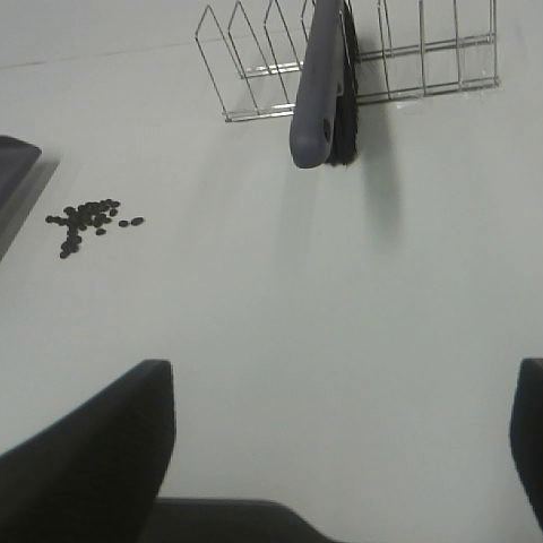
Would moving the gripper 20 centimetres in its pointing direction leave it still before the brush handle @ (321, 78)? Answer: yes
